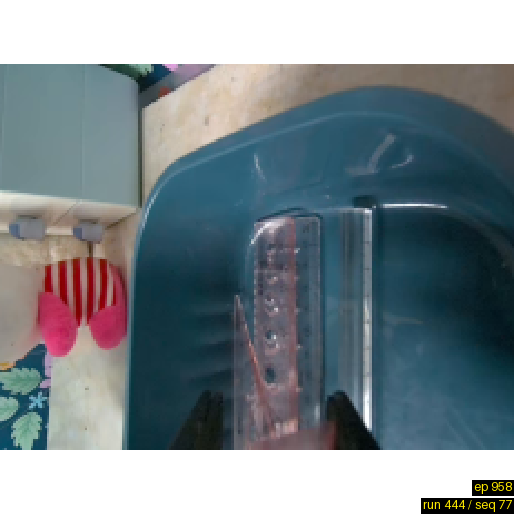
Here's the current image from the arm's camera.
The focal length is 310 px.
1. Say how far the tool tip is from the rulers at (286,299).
2.8 inches away.
